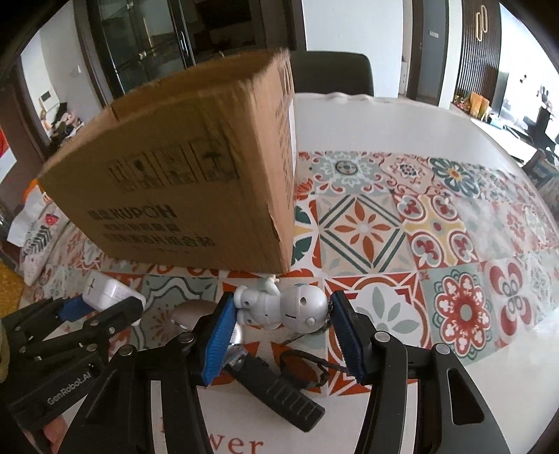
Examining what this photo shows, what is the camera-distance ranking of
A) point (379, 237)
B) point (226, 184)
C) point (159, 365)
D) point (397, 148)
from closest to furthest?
point (159, 365) < point (226, 184) < point (379, 237) < point (397, 148)

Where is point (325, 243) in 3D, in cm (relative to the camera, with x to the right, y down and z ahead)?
(4.0, 0.3, 19.9)

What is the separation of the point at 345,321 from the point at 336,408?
0.09m

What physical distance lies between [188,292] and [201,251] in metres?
0.05

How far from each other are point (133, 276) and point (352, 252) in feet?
0.78

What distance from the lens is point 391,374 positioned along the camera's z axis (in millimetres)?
52

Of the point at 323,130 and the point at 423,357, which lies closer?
the point at 423,357

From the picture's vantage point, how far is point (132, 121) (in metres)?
0.07

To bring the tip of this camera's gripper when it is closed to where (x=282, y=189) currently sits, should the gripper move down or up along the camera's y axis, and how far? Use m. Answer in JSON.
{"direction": "up", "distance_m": 0.066}

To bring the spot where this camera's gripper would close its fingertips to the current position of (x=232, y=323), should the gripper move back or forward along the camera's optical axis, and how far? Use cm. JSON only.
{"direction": "back", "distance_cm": 2.5}

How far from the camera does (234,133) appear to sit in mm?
73

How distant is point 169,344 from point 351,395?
0.13 meters

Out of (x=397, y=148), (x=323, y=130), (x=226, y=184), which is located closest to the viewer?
(x=226, y=184)

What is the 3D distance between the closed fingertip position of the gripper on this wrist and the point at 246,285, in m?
0.06

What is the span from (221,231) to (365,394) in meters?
0.15

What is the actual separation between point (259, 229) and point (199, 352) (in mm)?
77

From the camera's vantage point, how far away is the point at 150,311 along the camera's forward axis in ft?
0.57

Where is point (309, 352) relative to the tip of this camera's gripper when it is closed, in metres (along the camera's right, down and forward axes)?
(0.019, 0.047, 0.016)

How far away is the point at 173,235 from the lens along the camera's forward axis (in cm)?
14.2

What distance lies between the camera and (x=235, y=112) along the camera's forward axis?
2.59 inches

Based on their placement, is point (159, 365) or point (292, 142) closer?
point (159, 365)

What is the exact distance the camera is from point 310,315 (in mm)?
100

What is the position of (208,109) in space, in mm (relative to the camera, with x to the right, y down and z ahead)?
(-27, -47, 64)

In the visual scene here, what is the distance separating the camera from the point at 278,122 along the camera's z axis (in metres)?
0.10

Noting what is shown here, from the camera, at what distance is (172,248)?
162 mm

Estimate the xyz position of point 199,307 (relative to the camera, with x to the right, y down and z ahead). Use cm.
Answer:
(-6.2, 5.0, 14.7)

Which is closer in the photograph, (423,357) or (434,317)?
(423,357)
